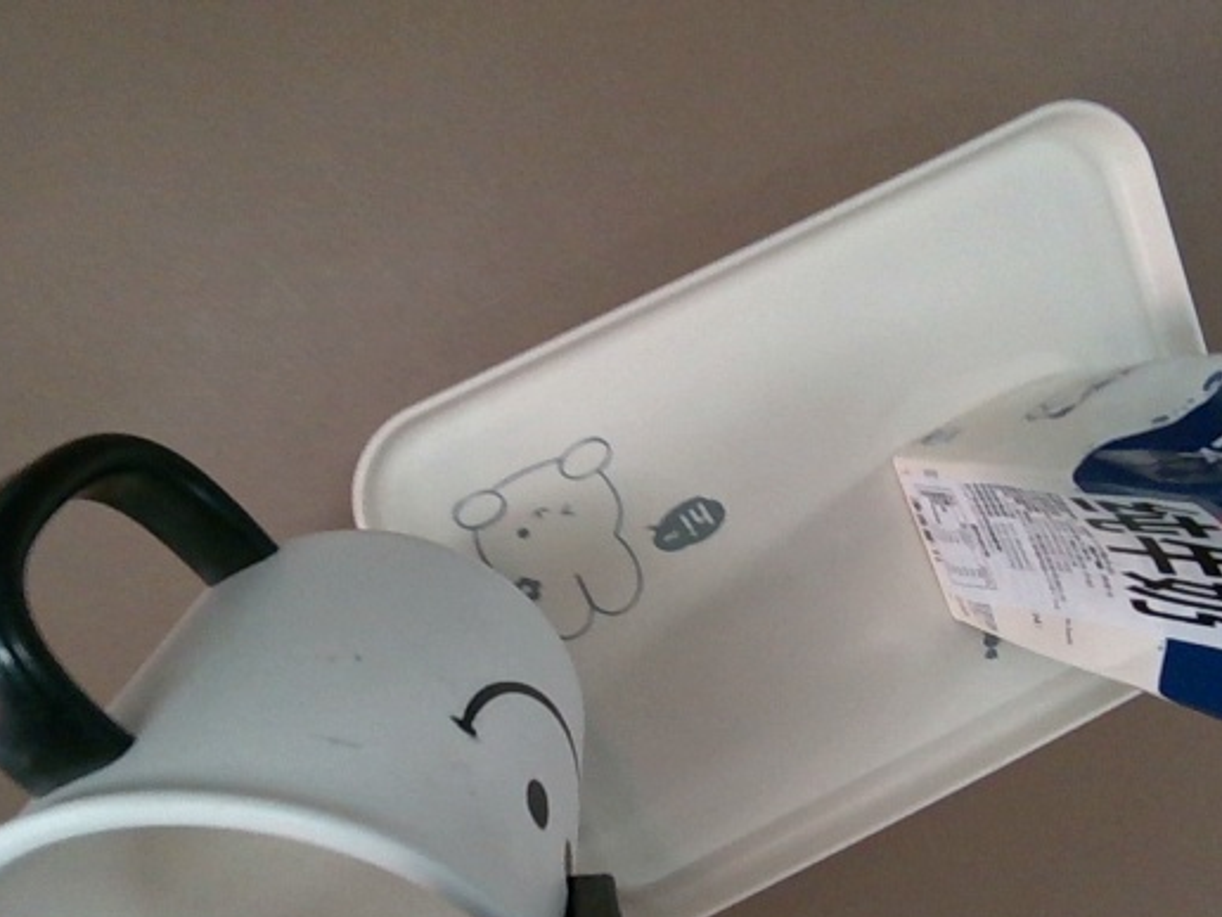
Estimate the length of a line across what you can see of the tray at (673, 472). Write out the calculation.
Physical size ≈ 22.1 cm
Edges: (717, 264), (966, 783)
Apparent size = √((966 − 717)² + (783 − 264)²) = 576 px
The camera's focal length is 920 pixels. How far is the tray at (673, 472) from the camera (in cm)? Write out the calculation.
Distance from the camera = focal length × physical size / apparent size = 920 × 22.1 / 576 = 35.3 cm
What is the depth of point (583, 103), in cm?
30.5
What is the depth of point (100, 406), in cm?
30.2
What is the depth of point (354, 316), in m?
0.31
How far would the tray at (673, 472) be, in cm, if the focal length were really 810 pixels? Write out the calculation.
Distance from the camera = focal length × physical size / apparent size = 810 × 22.1 / 576 = 31.1 cm
